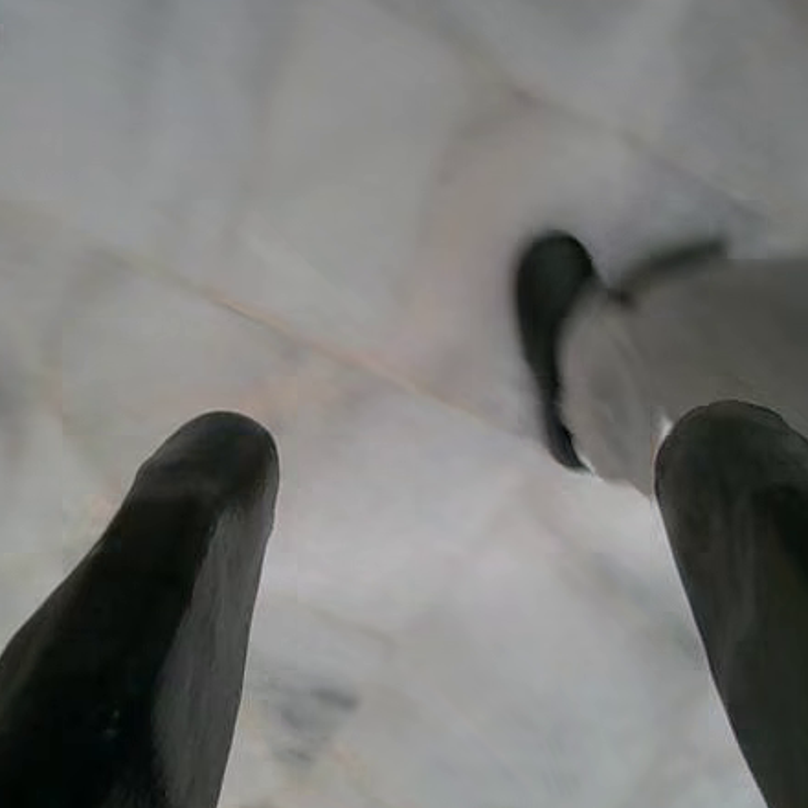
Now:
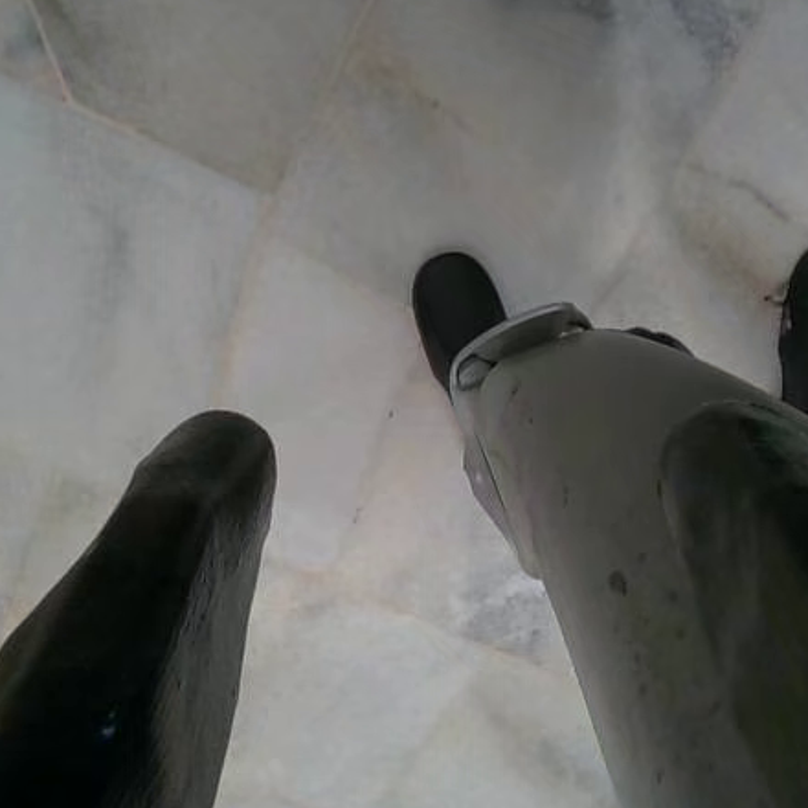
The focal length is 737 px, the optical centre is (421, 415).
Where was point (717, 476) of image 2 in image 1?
on the gripper
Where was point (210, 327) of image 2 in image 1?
[259, 65]
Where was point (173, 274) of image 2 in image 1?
[220, 3]
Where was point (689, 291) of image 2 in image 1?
[776, 23]
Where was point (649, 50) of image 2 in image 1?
out of view
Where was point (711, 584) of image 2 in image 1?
on the gripper
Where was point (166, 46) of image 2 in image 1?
out of view
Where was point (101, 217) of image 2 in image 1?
out of view
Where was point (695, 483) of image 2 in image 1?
on the gripper
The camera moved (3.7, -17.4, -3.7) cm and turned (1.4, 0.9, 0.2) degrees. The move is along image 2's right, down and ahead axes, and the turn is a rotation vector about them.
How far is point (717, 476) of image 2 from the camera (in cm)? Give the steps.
In image 1: it moves with the camera, so can't triangulate
Depth ≈ 8.8 cm
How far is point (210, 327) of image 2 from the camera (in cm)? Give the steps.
In image 1: (259, 65)
Lens distortion: small
Corrected for the turn = (259, 65) rotated by (-1.4, -0.9, -0.2) degrees = (248, 86)
Disparity in y = 86 − 327 = -241 px
Pixels from centre = 86 − 415 = -329 px
Depth = (focal length × move down − pixels from centre × move ahead) ÷ disparity = (737 × (-17.4) − (-329) × (-3.7)) ÷ (-241) = (-12823.8 − 1217.3) ÷ (-241) = -14041.1 ÷ (-241) = 58.3 cm
